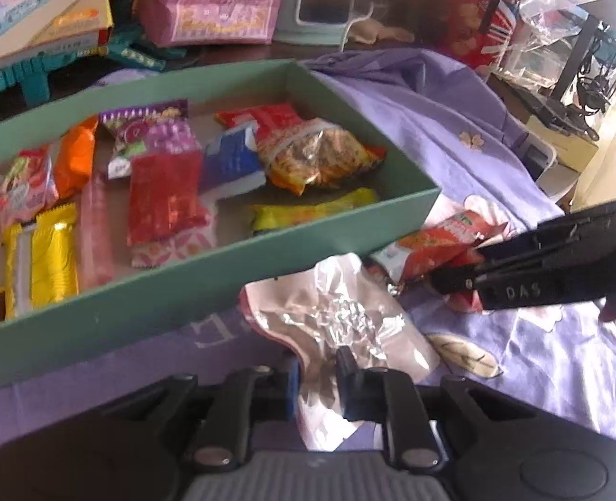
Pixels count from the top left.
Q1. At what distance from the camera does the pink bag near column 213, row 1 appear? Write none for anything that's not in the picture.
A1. I'd say 15.9 inches.

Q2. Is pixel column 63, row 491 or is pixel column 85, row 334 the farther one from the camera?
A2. It would be pixel column 85, row 334.

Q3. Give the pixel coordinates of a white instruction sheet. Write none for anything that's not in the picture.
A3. none

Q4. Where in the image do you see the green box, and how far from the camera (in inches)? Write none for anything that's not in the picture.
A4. column 198, row 273, 6.8 inches

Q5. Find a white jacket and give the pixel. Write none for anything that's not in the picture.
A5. none

